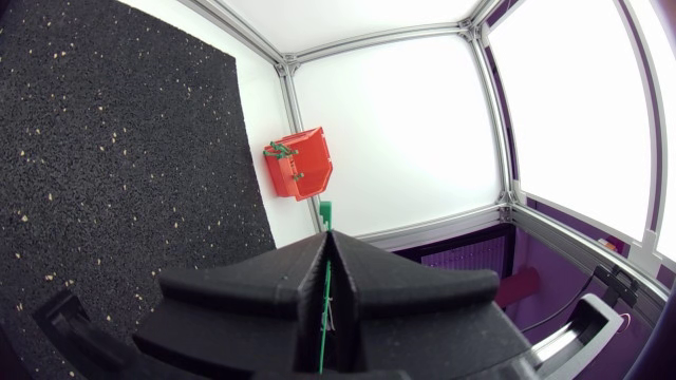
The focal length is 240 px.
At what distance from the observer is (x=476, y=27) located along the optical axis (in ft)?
2.10

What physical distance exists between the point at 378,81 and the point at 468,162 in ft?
1.45

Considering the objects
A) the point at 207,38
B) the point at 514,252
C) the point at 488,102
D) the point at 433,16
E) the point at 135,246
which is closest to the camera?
the point at 135,246

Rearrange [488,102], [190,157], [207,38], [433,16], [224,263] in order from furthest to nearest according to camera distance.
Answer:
1. [488,102]
2. [433,16]
3. [207,38]
4. [224,263]
5. [190,157]

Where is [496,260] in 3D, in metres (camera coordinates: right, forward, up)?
(2.079, 2.269, -1.086)

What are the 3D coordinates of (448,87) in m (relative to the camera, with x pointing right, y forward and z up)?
(0.437, 0.755, 0.309)

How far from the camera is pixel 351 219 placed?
0.87m

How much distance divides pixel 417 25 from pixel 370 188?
63.4 cm

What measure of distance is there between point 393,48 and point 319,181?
559mm

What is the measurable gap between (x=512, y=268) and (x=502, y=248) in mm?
315

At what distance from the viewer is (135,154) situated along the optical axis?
8.07 inches

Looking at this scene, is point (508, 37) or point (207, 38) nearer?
point (207, 38)

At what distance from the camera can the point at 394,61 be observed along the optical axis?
77.9cm

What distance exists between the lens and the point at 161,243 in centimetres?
21.8

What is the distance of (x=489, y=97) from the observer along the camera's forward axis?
2.332 ft

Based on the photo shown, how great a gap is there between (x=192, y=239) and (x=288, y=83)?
683mm

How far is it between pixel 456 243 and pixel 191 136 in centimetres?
279.9

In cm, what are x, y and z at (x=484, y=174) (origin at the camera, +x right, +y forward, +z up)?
(58.9, 76.7, -1.0)

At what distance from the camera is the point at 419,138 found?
0.80 metres

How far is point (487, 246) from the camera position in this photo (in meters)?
2.28

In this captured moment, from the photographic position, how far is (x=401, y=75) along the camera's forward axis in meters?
0.78

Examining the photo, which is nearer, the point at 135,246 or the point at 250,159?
the point at 135,246
